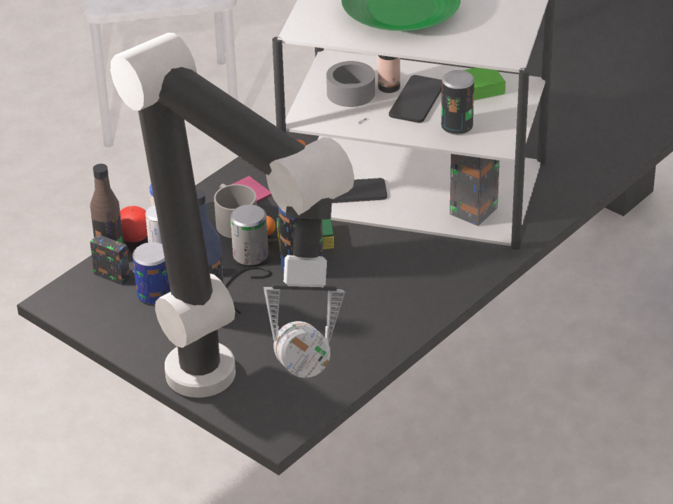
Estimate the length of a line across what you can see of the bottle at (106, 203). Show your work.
Physical size ~ 5.8 cm
Opposite edges: (90, 206), (118, 202)
Size in pixels = sqrt((118 - 90)**2 + (206 - 202)**2) = 28 px
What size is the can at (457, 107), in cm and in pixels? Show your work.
Physical size ~ 13.4 cm
Opposite edges: (457, 134), (458, 70)
Size in pixels = sqrt((458 - 457)**2 + (134 - 70)**2) = 64 px
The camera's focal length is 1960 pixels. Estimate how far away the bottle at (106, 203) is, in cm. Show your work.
Distance = focal length * physical size / size in pixels = 1960 * 5.8 / 28 = 406.0 cm
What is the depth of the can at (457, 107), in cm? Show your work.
Distance = focal length * physical size / size in pixels = 1960 * 13.4 / 64 = 410.4 cm
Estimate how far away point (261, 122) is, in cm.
336.8
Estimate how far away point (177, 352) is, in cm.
381.0
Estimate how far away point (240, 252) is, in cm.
404.6
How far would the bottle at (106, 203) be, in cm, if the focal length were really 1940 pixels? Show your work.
Distance = focal length * physical size / size in pixels = 1940 * 5.8 / 28 = 401.9 cm
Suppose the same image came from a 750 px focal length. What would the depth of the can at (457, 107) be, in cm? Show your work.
Distance = focal length * physical size / size in pixels = 750 * 13.4 / 64 = 157.0 cm
